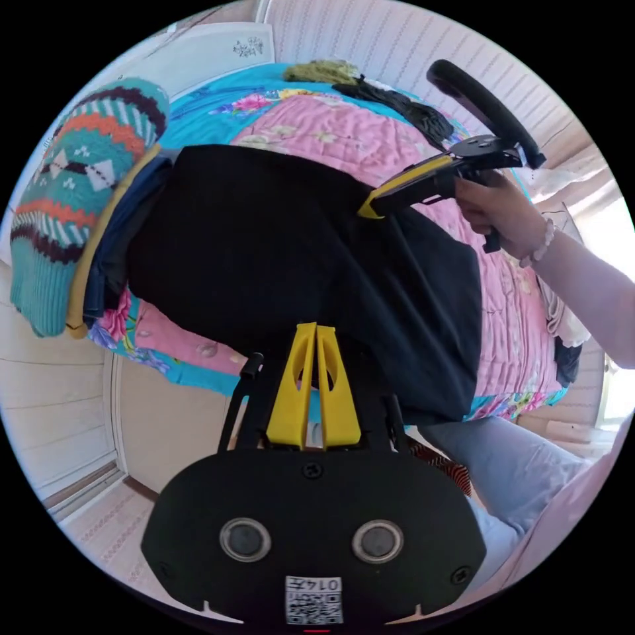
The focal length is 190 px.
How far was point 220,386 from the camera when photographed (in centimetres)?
27.3

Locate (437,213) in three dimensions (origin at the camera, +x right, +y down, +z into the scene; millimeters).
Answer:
(264, -246, 320)

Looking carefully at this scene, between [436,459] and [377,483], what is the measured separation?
669mm

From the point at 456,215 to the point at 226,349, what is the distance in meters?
0.57

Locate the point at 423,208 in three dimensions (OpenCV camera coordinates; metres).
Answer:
(0.220, -0.245, 0.311)

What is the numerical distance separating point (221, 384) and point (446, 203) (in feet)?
2.05

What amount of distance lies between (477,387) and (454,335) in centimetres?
17.9

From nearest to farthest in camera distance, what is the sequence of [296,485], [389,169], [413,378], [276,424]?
[296,485]
[276,424]
[413,378]
[389,169]

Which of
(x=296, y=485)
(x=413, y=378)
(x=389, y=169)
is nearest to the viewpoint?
(x=296, y=485)

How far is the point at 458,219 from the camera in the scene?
0.34m

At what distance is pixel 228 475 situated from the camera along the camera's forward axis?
0.04 metres

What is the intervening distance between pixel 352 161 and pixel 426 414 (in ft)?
1.66

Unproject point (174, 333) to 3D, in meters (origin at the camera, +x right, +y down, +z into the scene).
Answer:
(-0.205, 0.012, 0.217)

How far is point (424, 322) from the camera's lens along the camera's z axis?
0.820 feet

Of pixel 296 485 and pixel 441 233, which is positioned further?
pixel 441 233

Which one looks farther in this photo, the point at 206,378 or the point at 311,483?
the point at 206,378

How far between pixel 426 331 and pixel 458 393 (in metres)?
0.13

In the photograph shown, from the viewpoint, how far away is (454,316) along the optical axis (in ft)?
0.88

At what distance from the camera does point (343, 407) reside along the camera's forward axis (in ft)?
0.24

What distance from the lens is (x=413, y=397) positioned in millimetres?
237

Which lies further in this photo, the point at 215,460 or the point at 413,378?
the point at 413,378

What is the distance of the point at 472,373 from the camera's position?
26.2 centimetres

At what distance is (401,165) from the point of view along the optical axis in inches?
13.22
